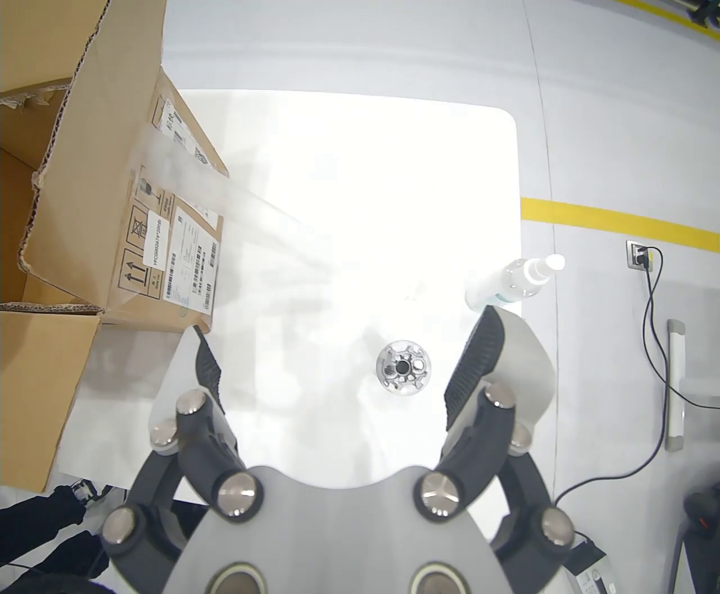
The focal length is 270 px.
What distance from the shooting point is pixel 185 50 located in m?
1.219

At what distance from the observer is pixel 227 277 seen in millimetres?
364

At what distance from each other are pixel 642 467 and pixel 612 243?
0.831 metres

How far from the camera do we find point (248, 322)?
1.161 ft

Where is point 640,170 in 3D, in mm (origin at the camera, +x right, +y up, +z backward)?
(1321, 607, -1116)

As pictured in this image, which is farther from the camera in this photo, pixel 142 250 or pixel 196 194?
pixel 196 194

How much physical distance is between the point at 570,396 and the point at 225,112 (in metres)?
1.234

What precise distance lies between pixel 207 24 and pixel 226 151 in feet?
5.230

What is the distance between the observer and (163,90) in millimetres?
229

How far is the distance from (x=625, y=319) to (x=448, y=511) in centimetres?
136.9

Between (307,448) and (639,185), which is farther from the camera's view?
(639,185)

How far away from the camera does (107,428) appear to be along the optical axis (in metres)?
0.334

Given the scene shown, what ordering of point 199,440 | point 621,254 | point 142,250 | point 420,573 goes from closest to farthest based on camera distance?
point 420,573 < point 199,440 < point 142,250 < point 621,254

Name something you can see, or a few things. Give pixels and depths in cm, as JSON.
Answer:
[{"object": "box", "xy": [169, 225], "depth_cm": 26.5}, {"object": "white cap", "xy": [544, 266], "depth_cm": 22.3}]

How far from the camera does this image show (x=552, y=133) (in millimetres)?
1142

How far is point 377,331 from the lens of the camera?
0.349 m

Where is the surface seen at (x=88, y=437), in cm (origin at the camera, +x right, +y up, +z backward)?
(-34.1, -17.4, -33.2)

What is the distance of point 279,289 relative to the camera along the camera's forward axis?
0.360 meters
